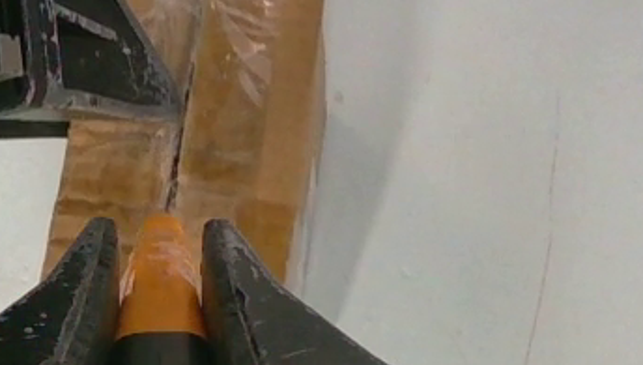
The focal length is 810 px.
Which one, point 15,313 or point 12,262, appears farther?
point 12,262

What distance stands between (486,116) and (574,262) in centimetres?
8.3

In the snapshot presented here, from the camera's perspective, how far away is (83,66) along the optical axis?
206mm

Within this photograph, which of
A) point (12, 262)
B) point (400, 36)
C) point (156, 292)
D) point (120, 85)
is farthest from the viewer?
point (400, 36)

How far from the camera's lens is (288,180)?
0.247m

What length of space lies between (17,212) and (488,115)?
10.05 inches

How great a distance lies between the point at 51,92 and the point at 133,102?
4.8cm

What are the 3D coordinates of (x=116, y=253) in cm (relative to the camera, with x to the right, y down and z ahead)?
(-3.2, 1.1, 12.3)

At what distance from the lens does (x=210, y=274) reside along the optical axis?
0.389 ft

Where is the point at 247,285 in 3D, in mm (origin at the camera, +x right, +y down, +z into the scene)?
(-10, 14, 109)

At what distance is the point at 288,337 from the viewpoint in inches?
3.64

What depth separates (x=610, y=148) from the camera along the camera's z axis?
1.433 feet

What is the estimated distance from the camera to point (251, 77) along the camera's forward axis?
25.3 cm

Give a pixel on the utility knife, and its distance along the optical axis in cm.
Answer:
(161, 302), 11.5 cm

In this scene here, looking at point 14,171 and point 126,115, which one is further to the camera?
point 14,171

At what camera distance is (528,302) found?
42.1 centimetres

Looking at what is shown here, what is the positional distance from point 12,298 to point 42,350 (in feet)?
1.169

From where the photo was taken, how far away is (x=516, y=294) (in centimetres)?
42.1
